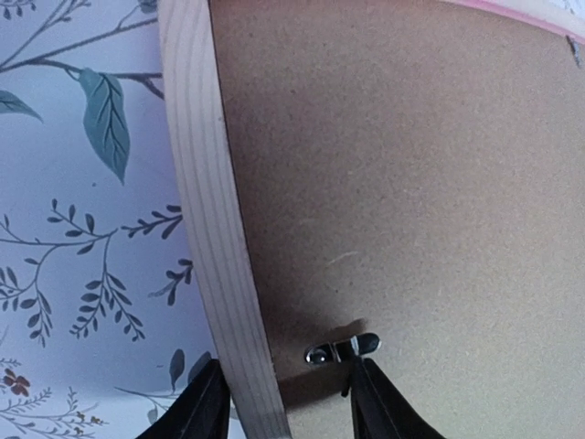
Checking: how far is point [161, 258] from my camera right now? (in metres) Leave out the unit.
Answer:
0.091
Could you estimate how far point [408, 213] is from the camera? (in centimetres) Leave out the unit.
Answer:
9.8
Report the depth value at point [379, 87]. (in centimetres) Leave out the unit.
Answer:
9.3
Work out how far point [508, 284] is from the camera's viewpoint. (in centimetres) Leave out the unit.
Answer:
11.1
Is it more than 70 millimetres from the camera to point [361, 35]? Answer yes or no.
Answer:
yes
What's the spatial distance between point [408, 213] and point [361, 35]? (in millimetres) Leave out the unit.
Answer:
62
